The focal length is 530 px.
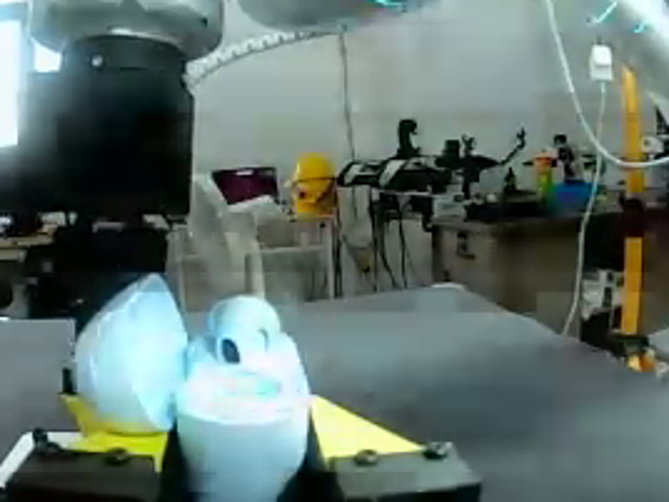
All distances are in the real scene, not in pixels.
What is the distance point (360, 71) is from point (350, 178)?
0.832 meters

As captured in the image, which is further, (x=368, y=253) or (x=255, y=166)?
(x=255, y=166)

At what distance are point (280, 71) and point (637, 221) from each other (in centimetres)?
215.4

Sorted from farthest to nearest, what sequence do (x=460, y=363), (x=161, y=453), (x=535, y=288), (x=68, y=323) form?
(x=535, y=288) → (x=68, y=323) → (x=460, y=363) → (x=161, y=453)

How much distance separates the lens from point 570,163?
7.884 ft

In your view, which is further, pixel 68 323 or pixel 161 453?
pixel 68 323

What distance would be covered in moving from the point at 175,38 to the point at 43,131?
0.071 m

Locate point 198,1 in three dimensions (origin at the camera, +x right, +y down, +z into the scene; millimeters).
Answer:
(-56, -107, 201)

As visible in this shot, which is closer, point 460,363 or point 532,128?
point 460,363

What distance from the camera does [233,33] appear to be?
260.9cm

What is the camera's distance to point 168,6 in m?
0.190

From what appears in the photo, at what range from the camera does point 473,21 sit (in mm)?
2767

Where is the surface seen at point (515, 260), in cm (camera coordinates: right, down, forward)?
(55.8, 3.8, 155.0)

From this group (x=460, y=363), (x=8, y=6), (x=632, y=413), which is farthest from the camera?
(x=8, y=6)

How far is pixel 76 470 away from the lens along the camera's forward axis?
0.244ft

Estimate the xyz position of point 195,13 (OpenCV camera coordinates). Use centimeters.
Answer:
(-5.7, -10.1, 20.1)

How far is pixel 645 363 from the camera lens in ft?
2.914

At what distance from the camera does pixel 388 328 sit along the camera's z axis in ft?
1.937

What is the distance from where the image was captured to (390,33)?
271.4cm

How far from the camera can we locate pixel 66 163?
194mm

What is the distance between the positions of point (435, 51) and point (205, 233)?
6.435 feet

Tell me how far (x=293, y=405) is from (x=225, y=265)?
1.291m

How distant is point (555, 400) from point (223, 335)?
33.6 cm
